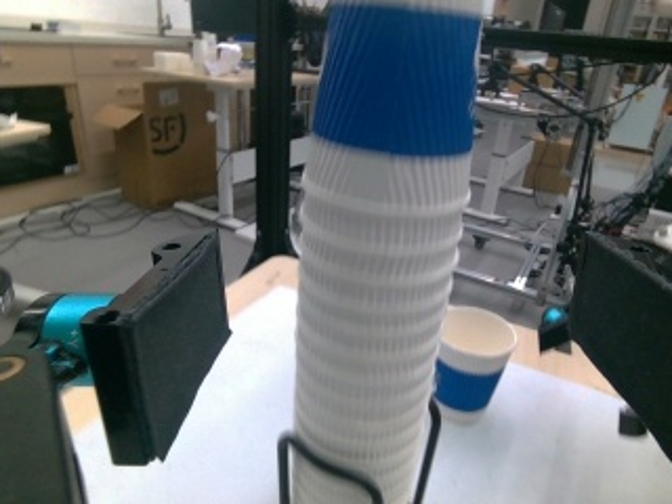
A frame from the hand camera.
From the camera's viewpoint, the farther of the single cup at (473, 358) and the spot at (22, 158) is the spot at (22, 158).
In camera coordinates, the spot at (225, 208) has a depth of 232 cm.
Of the pair the spot at (114, 133) and the spot at (261, 391), the one farther out is the spot at (114, 133).
